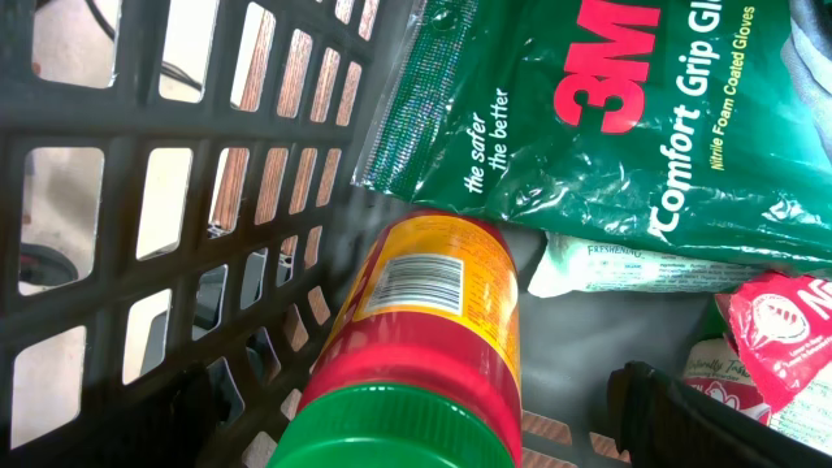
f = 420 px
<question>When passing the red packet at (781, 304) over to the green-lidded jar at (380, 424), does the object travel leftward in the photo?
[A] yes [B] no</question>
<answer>A</answer>
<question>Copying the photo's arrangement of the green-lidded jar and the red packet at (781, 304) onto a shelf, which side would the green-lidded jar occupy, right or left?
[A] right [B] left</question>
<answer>B</answer>
